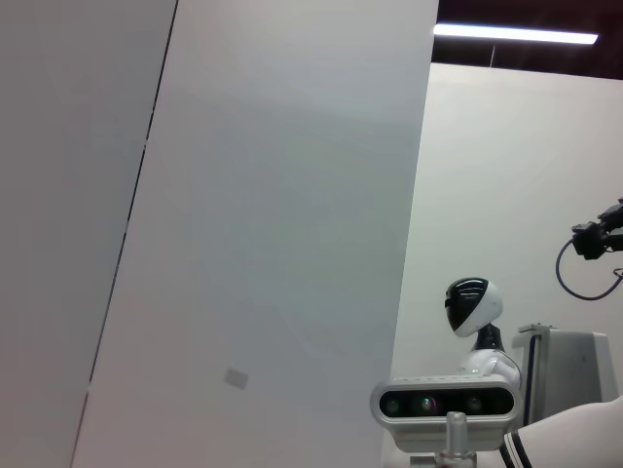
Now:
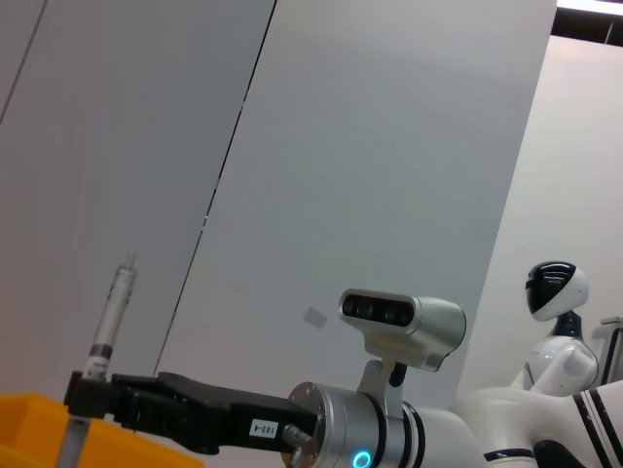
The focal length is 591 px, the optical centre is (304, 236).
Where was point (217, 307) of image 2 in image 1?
[133, 380]
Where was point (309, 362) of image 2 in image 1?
[235, 424]
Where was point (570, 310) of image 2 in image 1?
[489, 323]
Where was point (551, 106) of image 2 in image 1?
[448, 130]
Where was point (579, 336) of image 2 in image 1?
[500, 348]
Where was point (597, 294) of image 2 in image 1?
[512, 303]
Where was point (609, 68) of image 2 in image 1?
[496, 90]
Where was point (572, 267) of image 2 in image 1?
[485, 282]
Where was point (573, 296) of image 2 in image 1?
[490, 309]
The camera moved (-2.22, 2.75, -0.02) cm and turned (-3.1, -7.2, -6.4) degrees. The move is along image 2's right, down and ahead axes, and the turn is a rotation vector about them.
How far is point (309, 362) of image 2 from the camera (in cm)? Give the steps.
Same point in image 1: (235, 424)
Lens distortion: small
With the camera's turn undone = (235, 424) rotated by (3.1, 7.2, 6.4) degrees = (292, 383)
Disparity in y = 383 - 362 = 21 px
Pixels from centre = 383 - 236 = 147 px
Depth = (focal length * move down - pixels from centre * move ahead) / disparity = (591 * 2.75 - 147 * (-0.02)) / 21 = (1625.25 - (-2.94)) / 21 = 1628.19 / 21 = 77.5 cm
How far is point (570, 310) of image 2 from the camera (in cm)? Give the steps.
Same point in image 1: (489, 323)
Lens distortion: small
With the camera's turn undone = (489, 323) rotated by (3.1, 7.2, 6.4) degrees = (563, 319)
Disparity in y = 319 - 310 = 9 px, too small to triangulate
Depth ~ 192.4 cm
